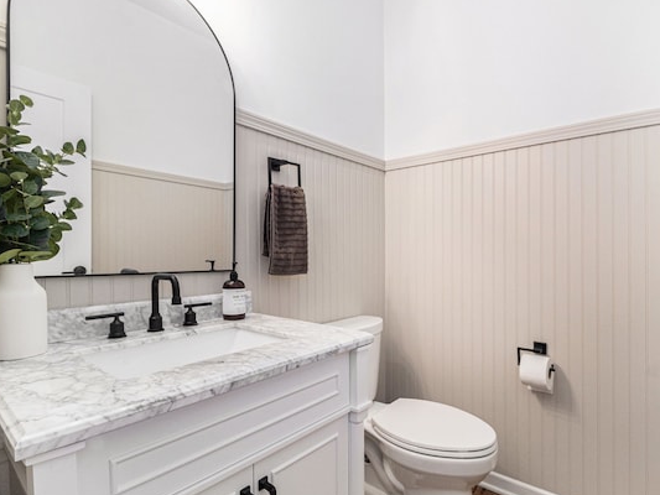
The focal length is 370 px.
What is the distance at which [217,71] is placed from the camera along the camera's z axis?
139 centimetres

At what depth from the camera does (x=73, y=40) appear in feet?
3.52

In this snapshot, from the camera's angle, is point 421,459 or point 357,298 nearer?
point 421,459

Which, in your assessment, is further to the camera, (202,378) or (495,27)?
(495,27)

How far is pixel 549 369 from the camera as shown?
1572 mm

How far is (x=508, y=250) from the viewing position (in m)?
1.75

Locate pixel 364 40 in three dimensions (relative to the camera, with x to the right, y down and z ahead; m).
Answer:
(0.20, -1.17, 2.09)

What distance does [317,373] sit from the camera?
3.18ft

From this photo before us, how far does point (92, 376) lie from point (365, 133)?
5.80 ft

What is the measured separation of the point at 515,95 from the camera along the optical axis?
5.74 ft

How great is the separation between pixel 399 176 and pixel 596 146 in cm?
96

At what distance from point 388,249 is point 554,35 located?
4.27 ft

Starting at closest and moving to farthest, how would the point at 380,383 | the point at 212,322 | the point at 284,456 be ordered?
1. the point at 284,456
2. the point at 212,322
3. the point at 380,383

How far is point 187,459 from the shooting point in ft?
2.31

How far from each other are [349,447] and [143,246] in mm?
885

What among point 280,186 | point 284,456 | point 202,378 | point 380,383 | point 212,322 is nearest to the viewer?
point 202,378

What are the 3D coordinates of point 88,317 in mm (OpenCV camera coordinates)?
(-665, 194, 1045)

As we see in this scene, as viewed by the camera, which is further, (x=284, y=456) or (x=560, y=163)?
(x=560, y=163)

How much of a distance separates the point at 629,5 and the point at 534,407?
5.72 ft

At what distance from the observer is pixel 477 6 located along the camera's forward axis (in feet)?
6.10

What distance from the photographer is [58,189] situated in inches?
40.7

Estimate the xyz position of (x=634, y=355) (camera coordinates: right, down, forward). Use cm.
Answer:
(122, 44, 144)

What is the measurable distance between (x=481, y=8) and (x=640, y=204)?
1.21 m
